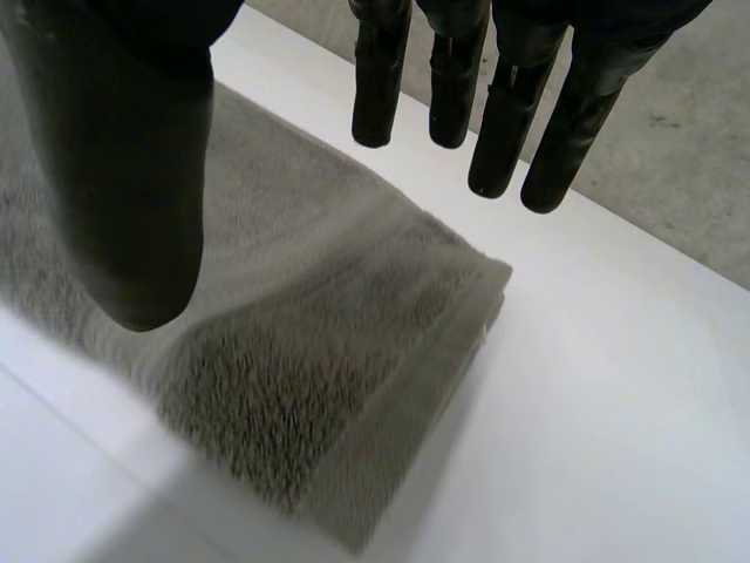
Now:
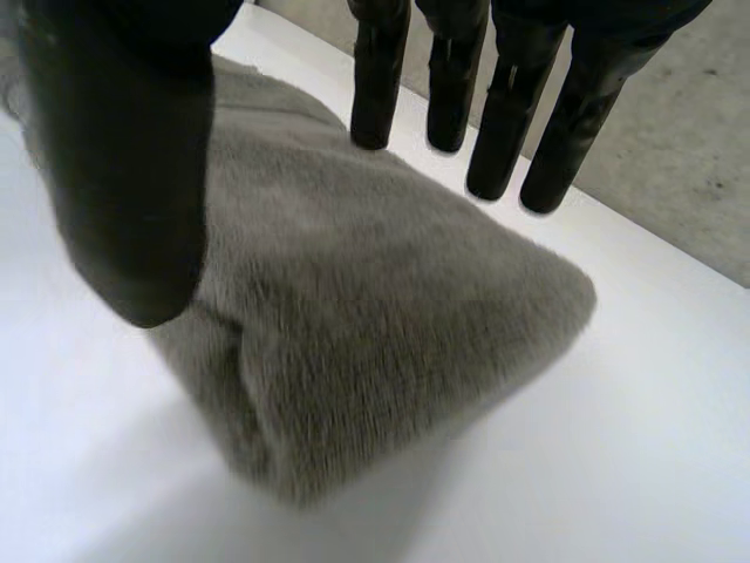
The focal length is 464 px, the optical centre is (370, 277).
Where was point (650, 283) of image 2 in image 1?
[421, 150]
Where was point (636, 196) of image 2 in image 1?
[423, 78]
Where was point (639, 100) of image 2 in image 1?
out of view
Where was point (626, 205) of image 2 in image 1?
[415, 88]
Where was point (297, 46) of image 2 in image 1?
out of view
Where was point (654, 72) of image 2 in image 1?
out of view
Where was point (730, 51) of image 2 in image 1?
out of view
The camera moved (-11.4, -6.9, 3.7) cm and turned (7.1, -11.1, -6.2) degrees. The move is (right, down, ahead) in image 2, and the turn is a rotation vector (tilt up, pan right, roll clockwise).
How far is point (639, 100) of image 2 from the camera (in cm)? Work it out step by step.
Same point in image 1: out of view, so can't triangulate
Estimated depth: about 51.8 cm
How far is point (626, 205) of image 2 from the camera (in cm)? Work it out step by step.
Same point in image 1: (415, 88)
Lens distortion: small
Without the rotation = (415, 88) rotated by (-7.1, 11.1, 6.2) degrees = (522, 157)
Disparity in x = 522 - 626 = -104 px
Pixels from centre = 522 - 370 = 152 px
Depth = (focal length * move right - pixels from centre * move ahead) / disparity = (464 * (-11.4) - 152 * 3.7) / (-104) = (-5289.6 - 562.4) / (-104) = -5852 / (-104) = 56.3 cm
